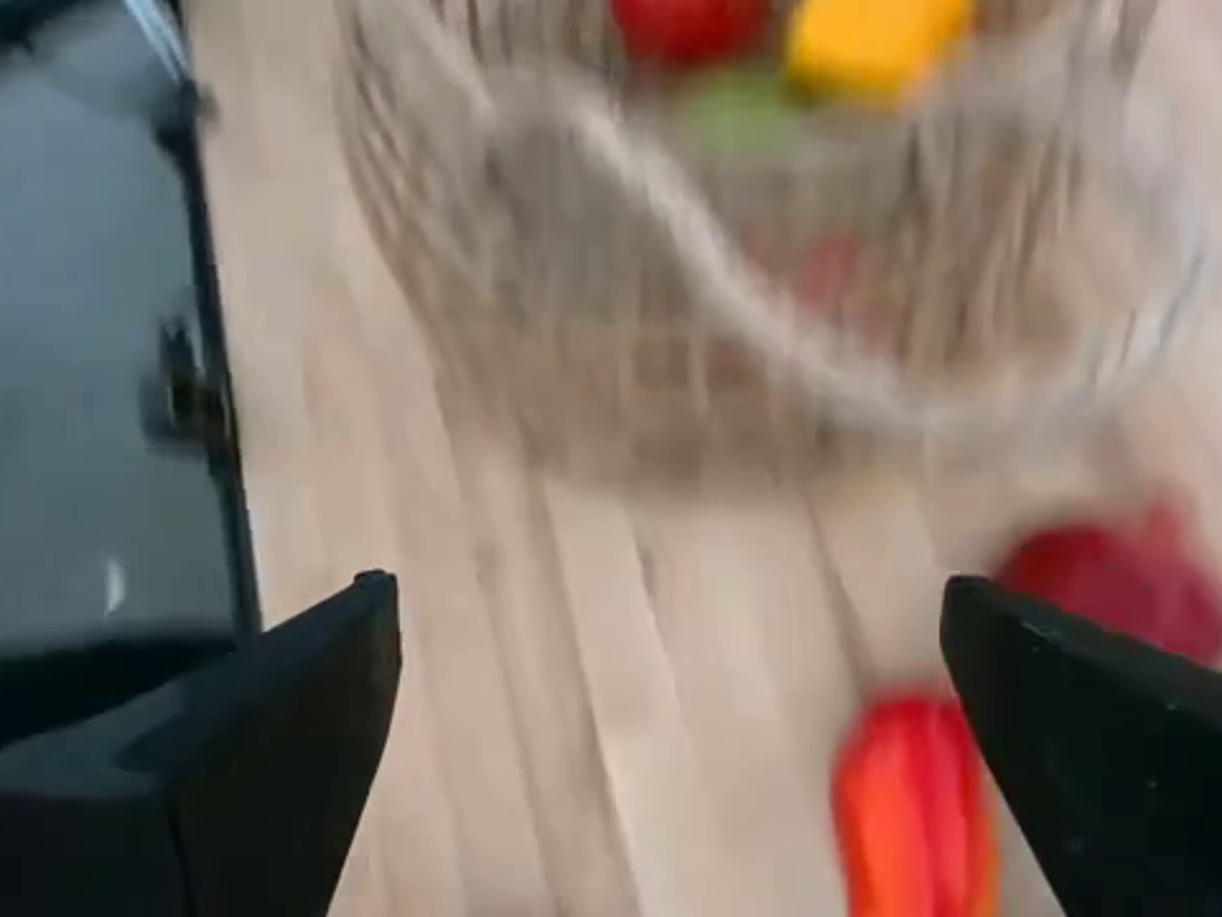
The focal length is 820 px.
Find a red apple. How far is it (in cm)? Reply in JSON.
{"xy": [696, 36], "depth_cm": 41.3}
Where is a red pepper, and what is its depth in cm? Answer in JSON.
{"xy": [915, 831], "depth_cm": 31.2}
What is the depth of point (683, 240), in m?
0.180
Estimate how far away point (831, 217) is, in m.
0.231
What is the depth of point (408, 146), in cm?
27.1
